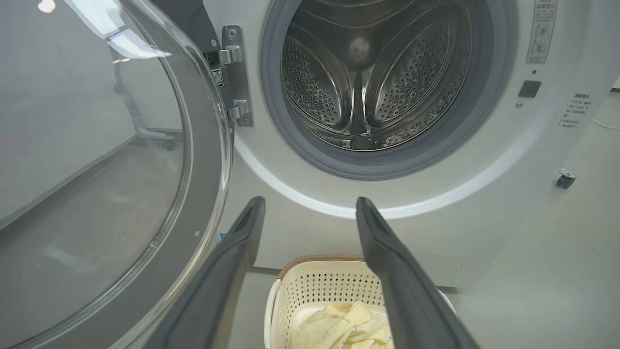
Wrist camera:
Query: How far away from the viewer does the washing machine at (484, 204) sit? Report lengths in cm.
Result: about 39.0 cm
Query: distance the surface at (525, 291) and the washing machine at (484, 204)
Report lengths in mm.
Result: about 369 mm
